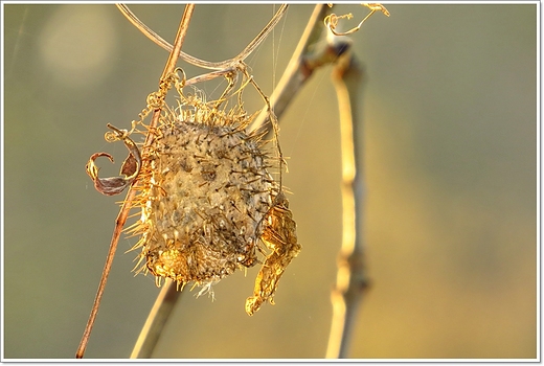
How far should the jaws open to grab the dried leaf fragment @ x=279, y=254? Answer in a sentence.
The dried leaf fragment @ x=279, y=254 has a width of 10 millimeters.
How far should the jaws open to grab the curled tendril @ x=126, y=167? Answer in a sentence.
The curled tendril @ x=126, y=167 has a width of 12 millimeters.
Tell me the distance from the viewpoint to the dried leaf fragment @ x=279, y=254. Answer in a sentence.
In camera coordinates, the dried leaf fragment @ x=279, y=254 has a depth of 187 millimeters.
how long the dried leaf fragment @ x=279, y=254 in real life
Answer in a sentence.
Measured end to end, the dried leaf fragment @ x=279, y=254 is approximately 30 millimeters.
